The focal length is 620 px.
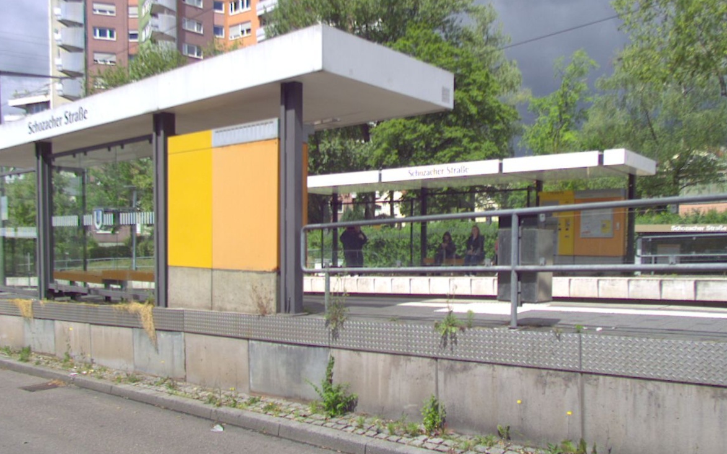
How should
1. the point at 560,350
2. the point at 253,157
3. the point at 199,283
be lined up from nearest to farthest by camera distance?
the point at 560,350 → the point at 253,157 → the point at 199,283

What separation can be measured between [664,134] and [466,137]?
10783 millimetres

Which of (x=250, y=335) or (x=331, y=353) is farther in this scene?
(x=250, y=335)

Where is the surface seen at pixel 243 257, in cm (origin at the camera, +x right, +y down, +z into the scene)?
(-131, 32, 666)

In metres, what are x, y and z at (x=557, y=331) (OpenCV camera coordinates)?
(1.36, 0.71, 4.36)

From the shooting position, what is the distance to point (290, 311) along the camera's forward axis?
6233mm

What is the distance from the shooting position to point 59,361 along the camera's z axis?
30.0ft

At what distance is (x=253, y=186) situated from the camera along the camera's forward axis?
21.6 ft

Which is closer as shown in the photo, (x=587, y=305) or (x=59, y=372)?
(x=587, y=305)

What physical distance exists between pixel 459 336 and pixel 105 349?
578 cm

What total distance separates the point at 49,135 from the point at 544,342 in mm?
8258

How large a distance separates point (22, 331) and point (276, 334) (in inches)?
258

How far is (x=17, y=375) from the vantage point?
877 centimetres

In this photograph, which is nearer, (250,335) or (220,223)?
(250,335)

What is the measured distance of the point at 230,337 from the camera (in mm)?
6704

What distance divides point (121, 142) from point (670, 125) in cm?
3502

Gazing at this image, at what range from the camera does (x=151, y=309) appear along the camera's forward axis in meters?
7.73

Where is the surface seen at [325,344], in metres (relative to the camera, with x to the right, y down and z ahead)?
(-0.37, 1.08, 5.77)

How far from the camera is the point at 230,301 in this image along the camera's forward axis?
6790 millimetres

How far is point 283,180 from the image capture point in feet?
20.9

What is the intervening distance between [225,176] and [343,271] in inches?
76.6

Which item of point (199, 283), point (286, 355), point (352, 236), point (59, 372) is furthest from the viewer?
point (352, 236)

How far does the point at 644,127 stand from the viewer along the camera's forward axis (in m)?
33.9
